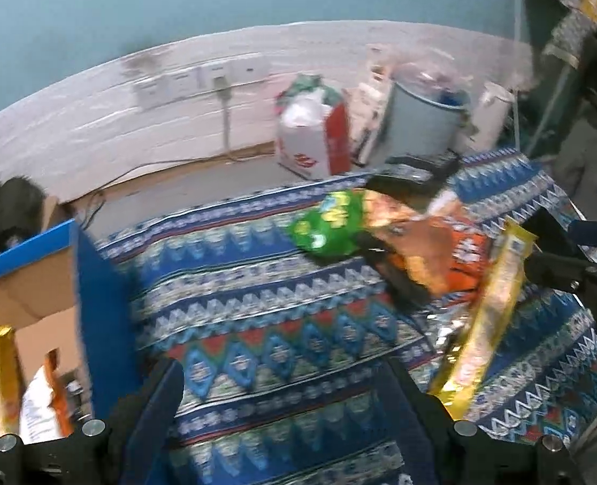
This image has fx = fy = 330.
<question>Could you estimate how far the patterned tablecloth at (280, 320) is from the camera?</question>
<answer>0.301 m</answer>
<question>whether the orange-and-white bag at (46, 405) is farther from the viewer than point (182, 102)
Answer yes or no.</question>
<answer>no</answer>
<question>Which is closer to the camera if you compare point (165, 480) and point (395, 465)?</question>
<answer>point (165, 480)</answer>
<question>Does the camera see point (138, 308) at a greater distance than point (92, 450)? Answer yes or no.</question>
<answer>yes</answer>
<question>How far into the scene is point (229, 119), counting from the camera?</question>
<answer>0.879 m</answer>
<question>Point (263, 21): more than 0.5 m from the lens or not? Answer yes or no.</question>
<answer>yes</answer>
